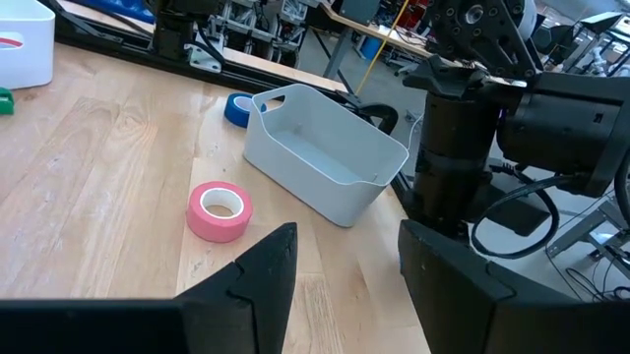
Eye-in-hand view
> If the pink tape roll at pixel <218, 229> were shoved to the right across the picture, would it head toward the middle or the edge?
The middle.
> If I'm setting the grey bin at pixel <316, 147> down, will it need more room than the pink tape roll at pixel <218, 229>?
Yes.
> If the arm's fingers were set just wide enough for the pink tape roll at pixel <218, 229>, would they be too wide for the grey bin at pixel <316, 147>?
No.
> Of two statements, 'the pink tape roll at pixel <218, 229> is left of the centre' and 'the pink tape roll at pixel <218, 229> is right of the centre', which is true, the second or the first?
The first.
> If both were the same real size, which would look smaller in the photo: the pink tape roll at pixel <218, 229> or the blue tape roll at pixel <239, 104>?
The blue tape roll.
